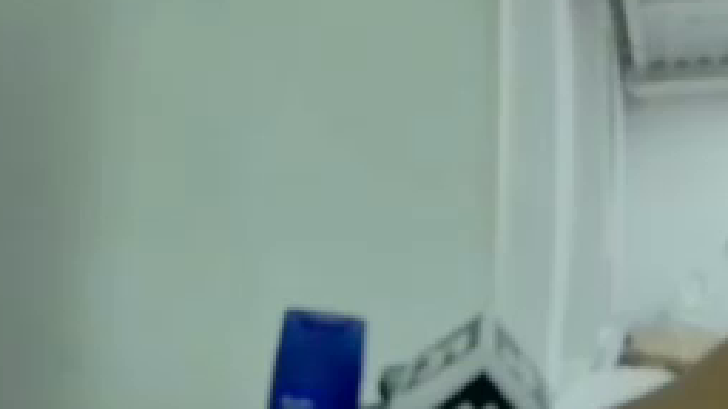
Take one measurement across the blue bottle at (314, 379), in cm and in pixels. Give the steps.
Actual size ≈ 5.2 cm
Opposite edges: (275, 374), (362, 385)
Size in the image = √((362 − 275)² + (385 − 374)²) = 88 px
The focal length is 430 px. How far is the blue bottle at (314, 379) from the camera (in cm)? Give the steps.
Distance from the camera = focal length × actual size ÷ size in the image = 430 × 5.2 ÷ 88 = 25.4 cm
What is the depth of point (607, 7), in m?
2.371
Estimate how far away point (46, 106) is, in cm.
28.3
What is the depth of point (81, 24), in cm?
30.1
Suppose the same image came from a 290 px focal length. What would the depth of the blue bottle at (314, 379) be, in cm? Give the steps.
Distance from the camera = focal length × actual size ÷ size in the image = 290 × 5.2 ÷ 88 = 17.1 cm
